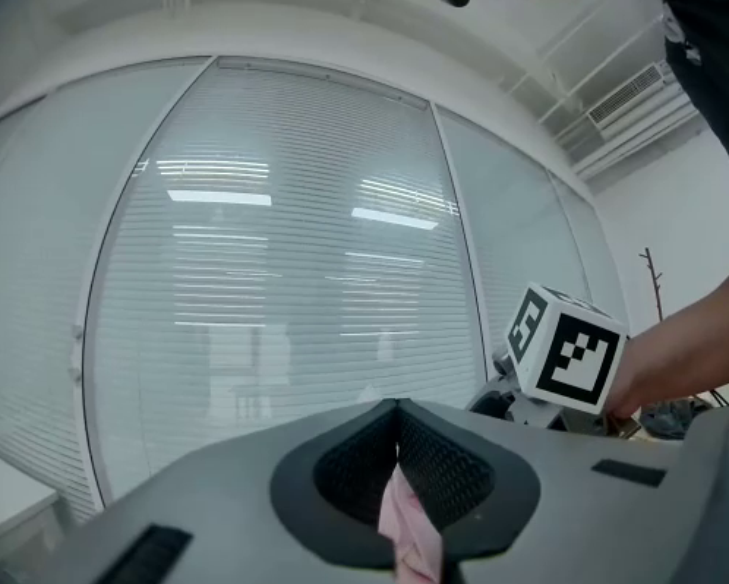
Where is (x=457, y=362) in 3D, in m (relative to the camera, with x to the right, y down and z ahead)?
(0.269, 0.209, 0.594)

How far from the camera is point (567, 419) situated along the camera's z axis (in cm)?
10.6

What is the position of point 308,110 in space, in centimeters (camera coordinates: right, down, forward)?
(-23.0, -67.5, 69.1)

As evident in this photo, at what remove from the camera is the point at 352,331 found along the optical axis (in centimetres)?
54.0

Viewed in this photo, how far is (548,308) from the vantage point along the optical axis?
0.367ft

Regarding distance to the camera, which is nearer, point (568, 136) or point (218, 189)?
point (218, 189)

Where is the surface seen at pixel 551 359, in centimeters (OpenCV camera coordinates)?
(11.3, 4.2, 10.4)

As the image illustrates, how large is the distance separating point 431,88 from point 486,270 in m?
1.177

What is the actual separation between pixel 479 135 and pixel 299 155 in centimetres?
104.1

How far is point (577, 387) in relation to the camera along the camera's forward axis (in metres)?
0.095

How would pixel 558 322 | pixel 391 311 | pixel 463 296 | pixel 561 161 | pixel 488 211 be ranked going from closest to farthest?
pixel 558 322, pixel 391 311, pixel 463 296, pixel 488 211, pixel 561 161

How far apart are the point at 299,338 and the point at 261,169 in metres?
0.494

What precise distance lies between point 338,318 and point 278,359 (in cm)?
16.8

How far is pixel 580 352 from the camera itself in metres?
0.097

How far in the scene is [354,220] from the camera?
62.2 centimetres

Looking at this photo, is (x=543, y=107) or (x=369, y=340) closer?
(x=369, y=340)

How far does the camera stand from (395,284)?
605 mm

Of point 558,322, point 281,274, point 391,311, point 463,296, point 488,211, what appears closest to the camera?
point 558,322

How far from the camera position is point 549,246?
2.978ft

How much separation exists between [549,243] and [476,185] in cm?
54.4

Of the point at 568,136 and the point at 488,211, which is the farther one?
the point at 568,136

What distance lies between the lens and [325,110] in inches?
28.13

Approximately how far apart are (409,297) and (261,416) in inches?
18.44
